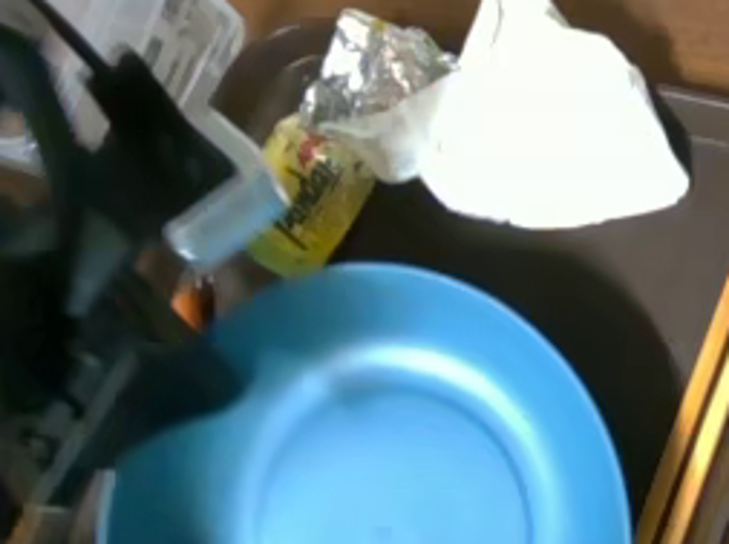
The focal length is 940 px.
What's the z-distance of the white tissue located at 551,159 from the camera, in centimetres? 38.2 centimetres
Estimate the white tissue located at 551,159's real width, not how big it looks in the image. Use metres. 0.098 metres
